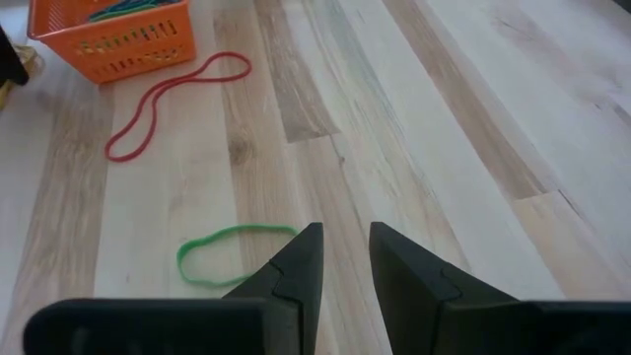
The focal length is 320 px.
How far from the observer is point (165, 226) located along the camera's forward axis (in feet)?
0.677

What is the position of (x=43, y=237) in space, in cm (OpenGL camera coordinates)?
(-17.6, -3.7, -20.3)

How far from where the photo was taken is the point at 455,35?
30.2 centimetres

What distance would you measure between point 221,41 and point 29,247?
0.725 feet

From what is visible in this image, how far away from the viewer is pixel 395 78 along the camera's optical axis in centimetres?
27.4

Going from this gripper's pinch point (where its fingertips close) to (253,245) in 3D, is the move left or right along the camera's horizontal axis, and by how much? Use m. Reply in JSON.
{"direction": "left", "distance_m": 0.050}

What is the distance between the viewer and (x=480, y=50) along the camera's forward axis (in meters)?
0.291

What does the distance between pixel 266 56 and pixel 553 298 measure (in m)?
0.277

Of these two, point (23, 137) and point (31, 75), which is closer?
point (23, 137)

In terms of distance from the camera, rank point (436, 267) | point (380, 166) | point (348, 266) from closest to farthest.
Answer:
point (436, 267) → point (348, 266) → point (380, 166)

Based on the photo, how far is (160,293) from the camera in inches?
7.26

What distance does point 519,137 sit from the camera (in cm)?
23.9

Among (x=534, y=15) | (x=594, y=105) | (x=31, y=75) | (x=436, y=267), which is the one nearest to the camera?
(x=436, y=267)

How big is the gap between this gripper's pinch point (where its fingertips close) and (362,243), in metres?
0.093

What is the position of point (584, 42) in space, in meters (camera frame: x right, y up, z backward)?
(0.247, 0.127, -0.294)

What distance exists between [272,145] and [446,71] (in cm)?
16.5

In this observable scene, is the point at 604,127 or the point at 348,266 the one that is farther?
the point at 604,127

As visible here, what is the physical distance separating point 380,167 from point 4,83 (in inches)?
12.73

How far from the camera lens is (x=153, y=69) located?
283mm

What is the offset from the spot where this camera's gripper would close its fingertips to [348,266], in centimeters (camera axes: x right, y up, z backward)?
(0.8, -3.3, -8.2)

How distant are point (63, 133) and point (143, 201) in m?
0.100

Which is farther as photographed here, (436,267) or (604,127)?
(604,127)

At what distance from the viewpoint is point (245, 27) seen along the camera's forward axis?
0.314m

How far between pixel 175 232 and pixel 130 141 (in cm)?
9.0

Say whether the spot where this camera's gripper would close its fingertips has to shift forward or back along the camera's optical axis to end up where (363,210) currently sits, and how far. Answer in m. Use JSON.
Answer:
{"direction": "forward", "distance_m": 0.101}

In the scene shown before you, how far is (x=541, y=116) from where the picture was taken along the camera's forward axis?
249 millimetres

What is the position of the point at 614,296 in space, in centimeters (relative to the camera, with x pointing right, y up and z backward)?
(16.9, -6.6, -18.0)
